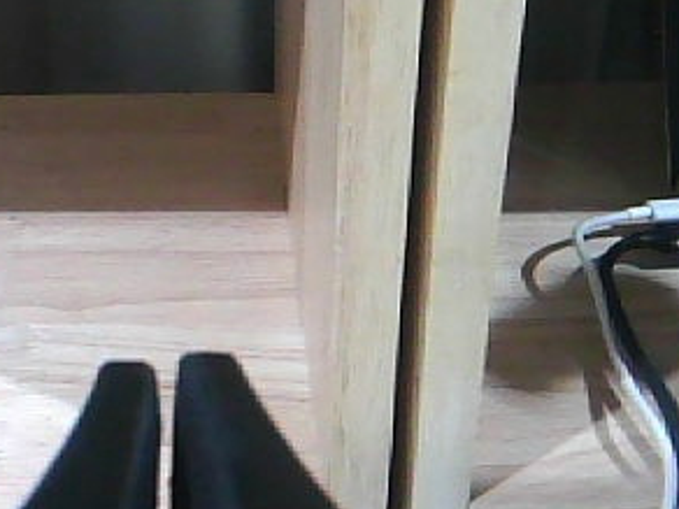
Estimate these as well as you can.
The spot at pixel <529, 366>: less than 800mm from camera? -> yes
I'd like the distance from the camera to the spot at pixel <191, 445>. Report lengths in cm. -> 9.8cm
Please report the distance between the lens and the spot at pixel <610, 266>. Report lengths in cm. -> 43.8cm
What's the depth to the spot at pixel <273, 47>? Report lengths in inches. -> 25.2in
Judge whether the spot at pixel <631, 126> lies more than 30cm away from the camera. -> yes
